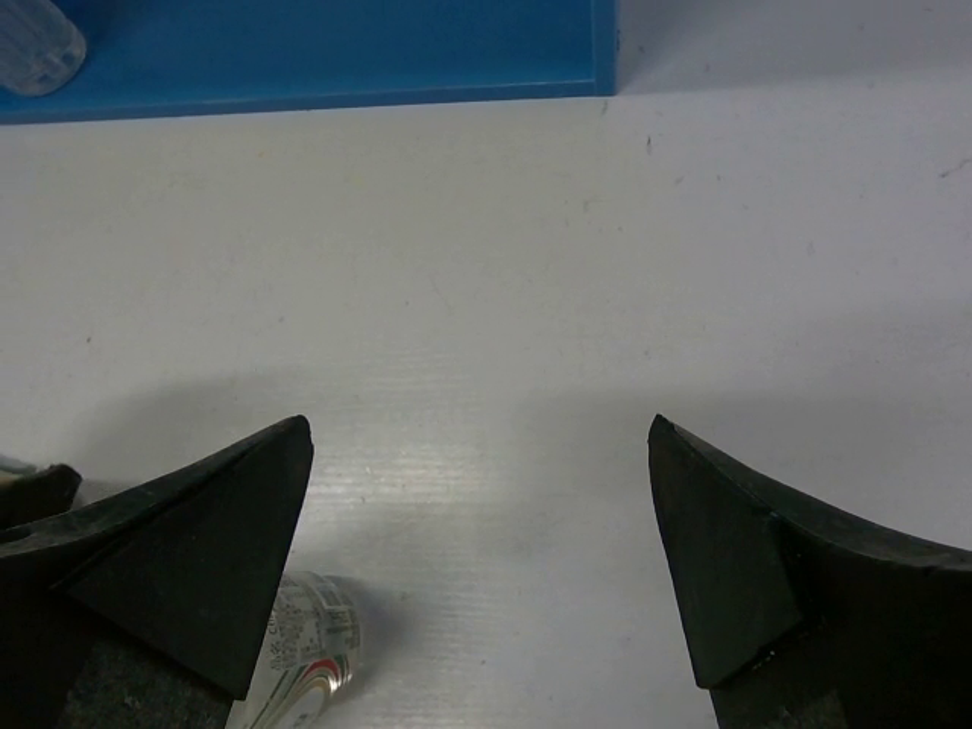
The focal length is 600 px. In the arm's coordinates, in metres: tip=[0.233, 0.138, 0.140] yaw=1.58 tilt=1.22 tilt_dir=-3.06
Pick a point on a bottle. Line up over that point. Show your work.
Bottle: pixel (41, 46)
Where the gripper would land: (547, 498)
Error right in the picture ≈ -0.319 m
Error up in the picture ≈ 0.293 m
Picture right, in the arm's axes = (cos(yaw), sin(yaw)) = (cos(1.58), sin(1.58)) = (-0.009, 1.000)
Picture up, in the arm's axes = (-sin(yaw), cos(yaw)) = (-1.000, -0.009)
Move = error right × picture right + error up × picture up = -0.319 × (-0.009, 1.000) + 0.293 × (-1.000, -0.009) = (-0.290, -0.322) m
Goal = tip + move = (0.233, 0.138) + (-0.290, -0.322) = (-0.057, -0.184) m
Length of the move = √((-0.290)² + (-0.322)²) = 0.433 m
Already lined up (within 0.02 m)? 0.433 ≥ 0.02, so no
